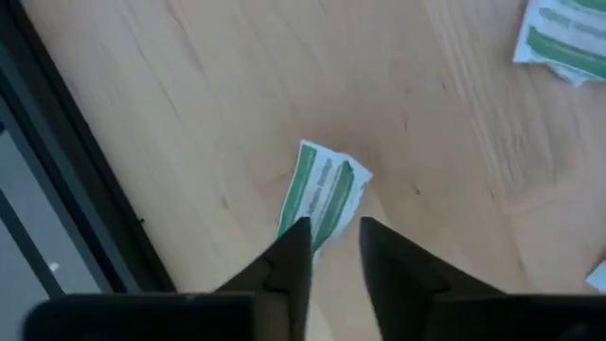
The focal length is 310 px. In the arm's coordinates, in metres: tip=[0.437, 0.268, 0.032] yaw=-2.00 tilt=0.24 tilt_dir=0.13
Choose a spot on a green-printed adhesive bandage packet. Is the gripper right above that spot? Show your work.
Green-printed adhesive bandage packet: pixel (331, 176)
Spot straight below the gripper: (336, 208)
Offset right in the picture ≈ -0.002 m
Offset up in the picture ≈ 0.014 m
Picture right, in the arm's axes = (cos(yaw), sin(yaw)) = (cos(-2.00), sin(-2.00)) = (-0.416, -0.909)
Picture up, in the arm's axes = (-sin(yaw), cos(yaw)) = (0.909, -0.416)
Move = offset right × picture right + offset up × picture up = -0.002 × (-0.416, -0.909) + 0.014 × (0.909, -0.416) = (0.014, -0.004) m
Target = tip + move = (0.437, 0.268) + (0.014, -0.004) = (0.451, 0.264) m
Distance to move = √(0.014² + (-0.004)²) = 0.015 m
Lined up (within 0.02 m)? 0.015 < 0.02, so yes
